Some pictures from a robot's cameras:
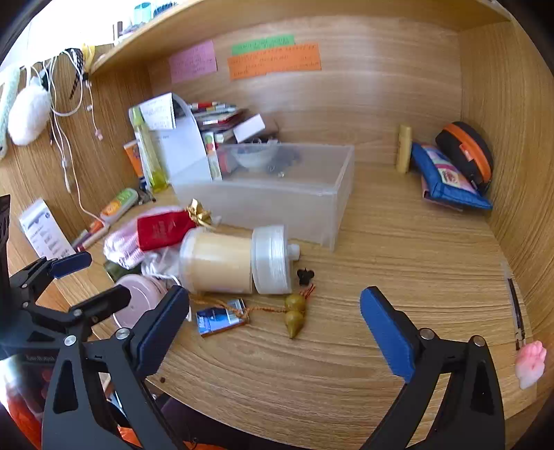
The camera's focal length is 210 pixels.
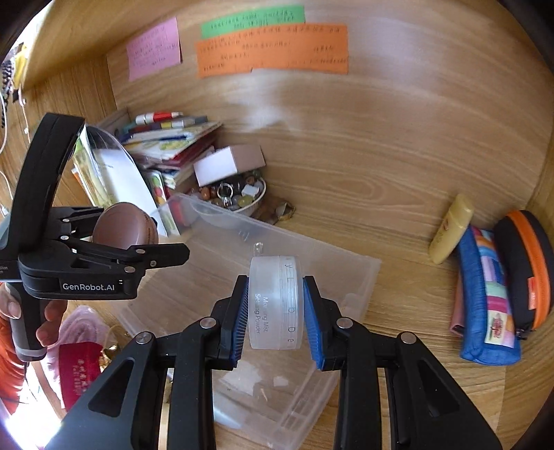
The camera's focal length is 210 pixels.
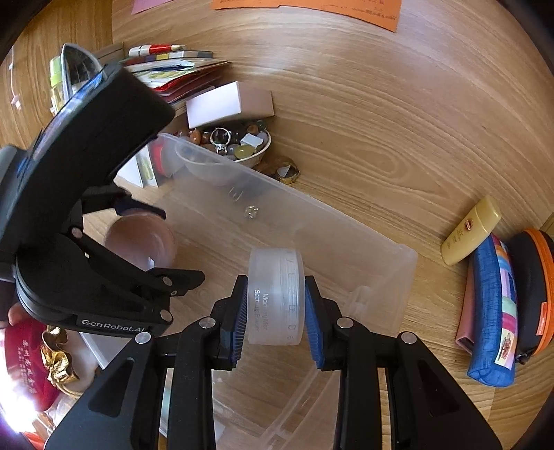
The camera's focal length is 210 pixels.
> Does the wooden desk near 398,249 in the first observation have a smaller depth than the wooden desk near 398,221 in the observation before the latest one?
yes
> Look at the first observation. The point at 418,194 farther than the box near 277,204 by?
72 millimetres
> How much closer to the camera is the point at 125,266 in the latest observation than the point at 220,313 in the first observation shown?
91 millimetres
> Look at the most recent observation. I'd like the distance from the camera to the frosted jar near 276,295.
107 millimetres
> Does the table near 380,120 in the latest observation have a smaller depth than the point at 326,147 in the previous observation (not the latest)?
yes
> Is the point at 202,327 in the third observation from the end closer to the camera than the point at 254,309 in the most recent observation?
no
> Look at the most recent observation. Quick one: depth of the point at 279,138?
256 millimetres
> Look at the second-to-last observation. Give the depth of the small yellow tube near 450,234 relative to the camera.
203 millimetres
